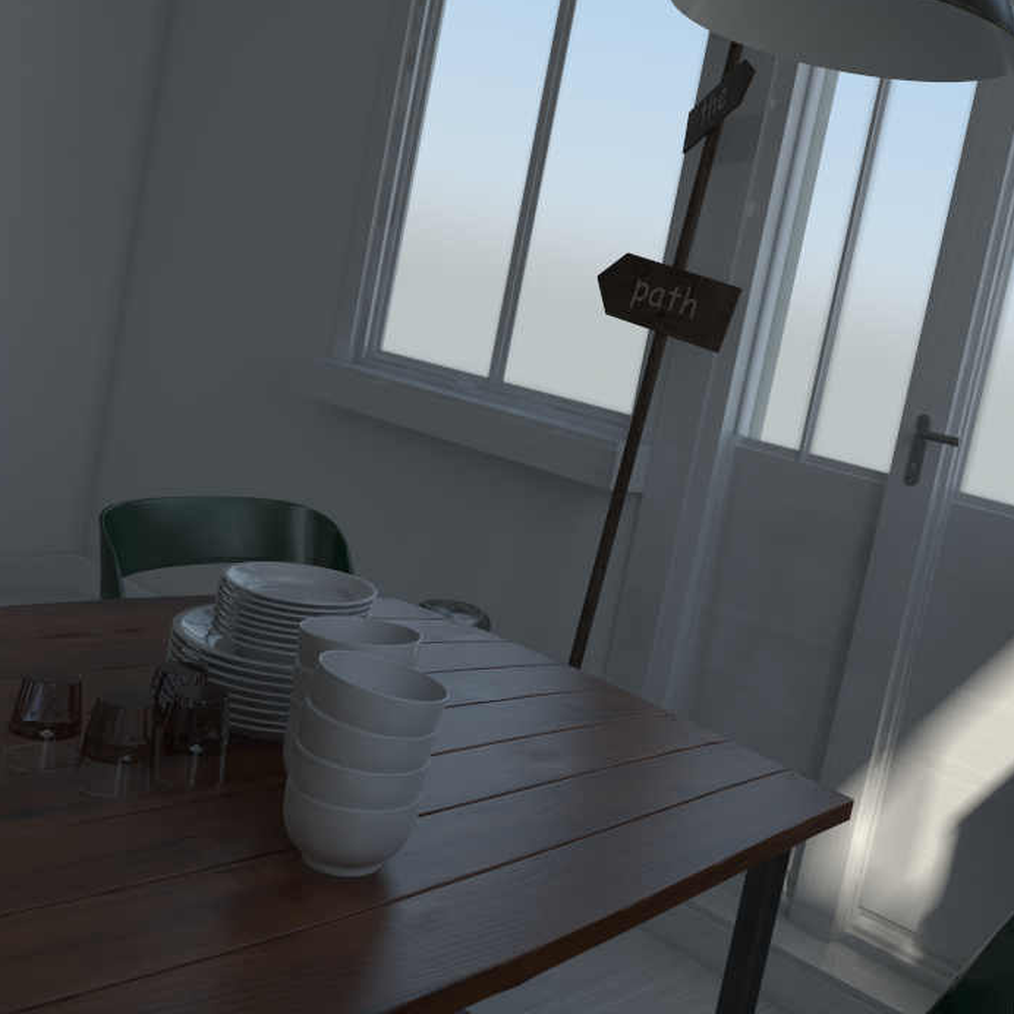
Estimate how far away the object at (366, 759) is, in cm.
145.5
